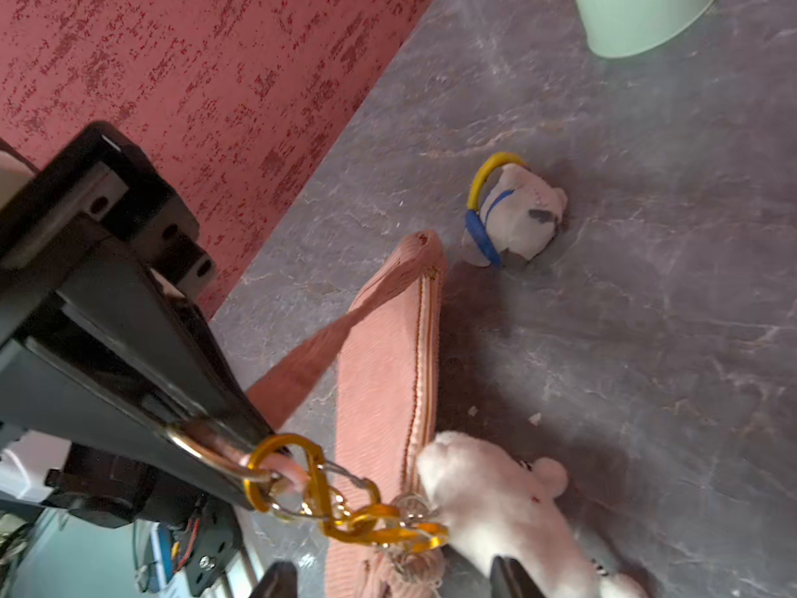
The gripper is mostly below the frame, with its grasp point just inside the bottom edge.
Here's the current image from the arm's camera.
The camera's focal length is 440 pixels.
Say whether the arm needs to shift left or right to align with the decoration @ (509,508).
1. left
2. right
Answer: 2
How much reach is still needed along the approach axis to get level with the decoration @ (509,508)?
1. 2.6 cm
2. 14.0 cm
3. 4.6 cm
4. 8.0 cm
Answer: 4
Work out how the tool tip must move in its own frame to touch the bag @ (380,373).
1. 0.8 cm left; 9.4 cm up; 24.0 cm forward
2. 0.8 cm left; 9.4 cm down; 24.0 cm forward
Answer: 2
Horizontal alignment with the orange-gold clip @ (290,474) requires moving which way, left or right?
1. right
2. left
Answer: 2
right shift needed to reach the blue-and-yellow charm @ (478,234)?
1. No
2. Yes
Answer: 2
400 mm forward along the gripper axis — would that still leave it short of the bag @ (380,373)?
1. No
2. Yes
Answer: 1
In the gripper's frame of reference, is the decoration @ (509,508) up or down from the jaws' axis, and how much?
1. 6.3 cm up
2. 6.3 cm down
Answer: 2
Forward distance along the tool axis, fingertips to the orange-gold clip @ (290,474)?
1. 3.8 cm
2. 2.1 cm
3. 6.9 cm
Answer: 1
